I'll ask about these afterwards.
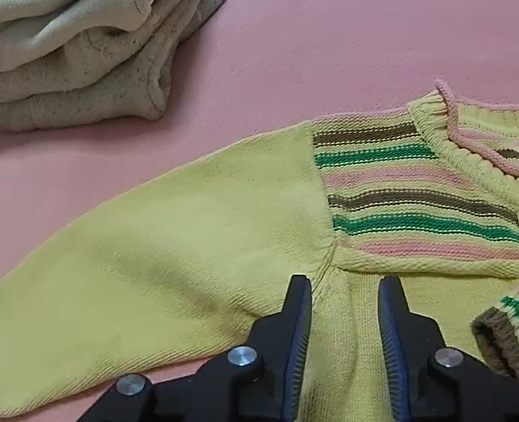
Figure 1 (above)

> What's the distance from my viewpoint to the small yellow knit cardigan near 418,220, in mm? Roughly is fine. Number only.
178
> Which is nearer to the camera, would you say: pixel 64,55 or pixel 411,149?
pixel 411,149
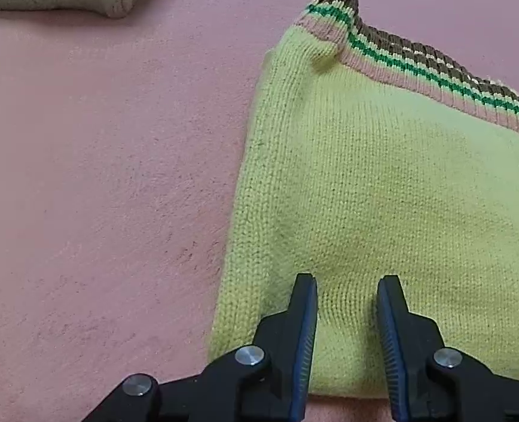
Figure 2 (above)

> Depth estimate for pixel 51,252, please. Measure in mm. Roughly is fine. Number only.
125
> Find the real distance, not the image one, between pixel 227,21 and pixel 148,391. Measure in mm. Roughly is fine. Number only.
213
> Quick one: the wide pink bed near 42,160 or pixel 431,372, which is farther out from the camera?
wide pink bed near 42,160
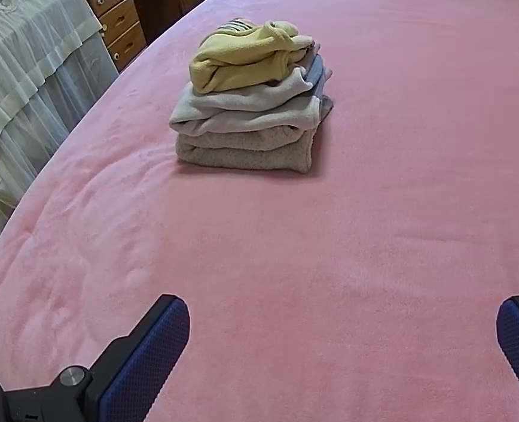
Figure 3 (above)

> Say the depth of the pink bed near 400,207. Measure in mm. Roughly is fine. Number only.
472
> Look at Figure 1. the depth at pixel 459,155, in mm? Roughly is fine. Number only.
191
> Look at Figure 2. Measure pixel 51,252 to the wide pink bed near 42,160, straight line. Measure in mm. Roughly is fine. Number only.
45
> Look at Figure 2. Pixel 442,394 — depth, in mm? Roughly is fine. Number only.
64
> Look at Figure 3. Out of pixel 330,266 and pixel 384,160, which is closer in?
pixel 330,266
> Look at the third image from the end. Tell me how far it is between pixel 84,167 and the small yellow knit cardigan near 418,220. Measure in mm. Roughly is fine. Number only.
232
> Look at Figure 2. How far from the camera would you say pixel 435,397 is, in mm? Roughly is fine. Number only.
64
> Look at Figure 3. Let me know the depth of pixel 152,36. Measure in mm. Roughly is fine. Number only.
2196
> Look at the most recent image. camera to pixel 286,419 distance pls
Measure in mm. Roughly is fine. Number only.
325
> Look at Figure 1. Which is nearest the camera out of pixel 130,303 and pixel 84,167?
pixel 130,303
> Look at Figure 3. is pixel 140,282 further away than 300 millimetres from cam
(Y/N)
Y
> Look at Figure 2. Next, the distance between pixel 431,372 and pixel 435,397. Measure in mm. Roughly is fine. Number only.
7
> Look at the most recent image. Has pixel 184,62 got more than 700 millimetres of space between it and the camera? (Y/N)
Y
